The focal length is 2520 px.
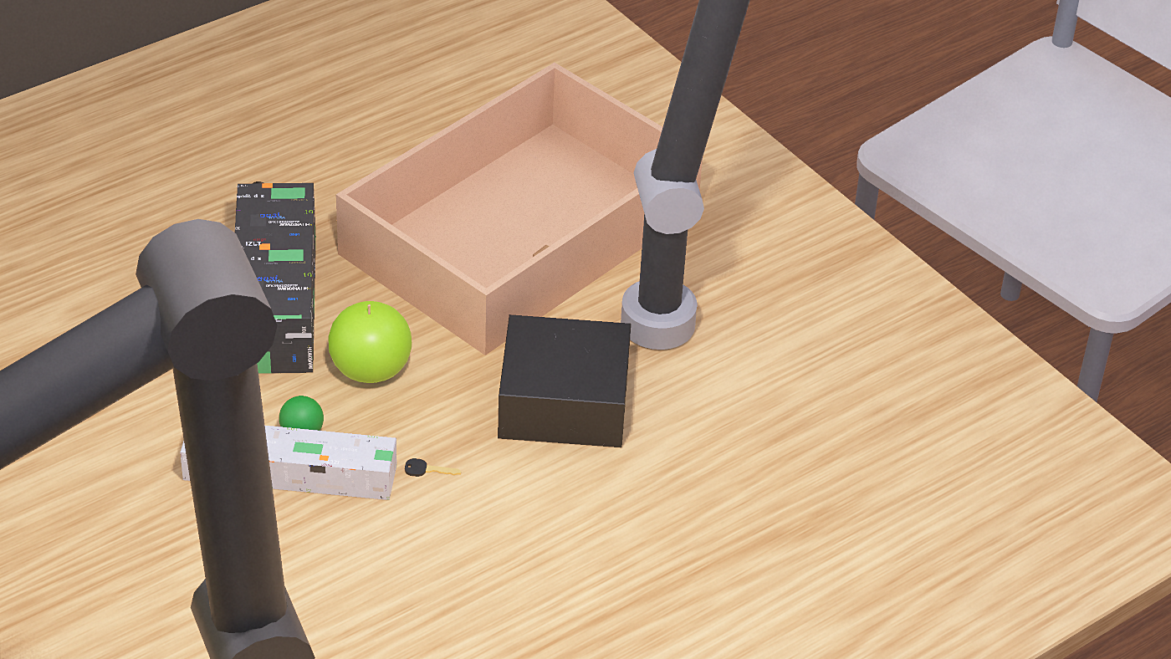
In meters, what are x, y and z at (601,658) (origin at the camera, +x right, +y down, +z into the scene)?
(0.013, 0.271, 2.078)

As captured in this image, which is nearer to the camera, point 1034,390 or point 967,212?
point 1034,390

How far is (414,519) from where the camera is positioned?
2184mm

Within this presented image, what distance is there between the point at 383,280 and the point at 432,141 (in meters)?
0.151

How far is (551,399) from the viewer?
222.1 centimetres

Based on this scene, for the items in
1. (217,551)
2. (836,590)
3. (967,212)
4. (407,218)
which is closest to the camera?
(217,551)

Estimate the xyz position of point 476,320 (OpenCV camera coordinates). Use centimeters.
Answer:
(-10.0, -0.8, 232.1)

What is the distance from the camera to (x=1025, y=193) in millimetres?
3169

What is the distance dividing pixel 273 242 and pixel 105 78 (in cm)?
39.9

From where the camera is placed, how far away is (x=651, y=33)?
416.7cm

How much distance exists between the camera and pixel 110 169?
2.517 metres

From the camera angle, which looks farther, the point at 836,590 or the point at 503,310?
the point at 503,310

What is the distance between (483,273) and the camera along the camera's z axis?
2418 millimetres

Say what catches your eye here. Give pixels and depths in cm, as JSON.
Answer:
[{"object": "box", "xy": [564, 380], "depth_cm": 223.8}, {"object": "ball", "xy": [301, 414], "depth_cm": 222.2}]

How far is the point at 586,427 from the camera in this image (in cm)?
224.2

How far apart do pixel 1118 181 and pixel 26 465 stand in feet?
5.099

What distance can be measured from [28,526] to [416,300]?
1.417ft

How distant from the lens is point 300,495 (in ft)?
7.216
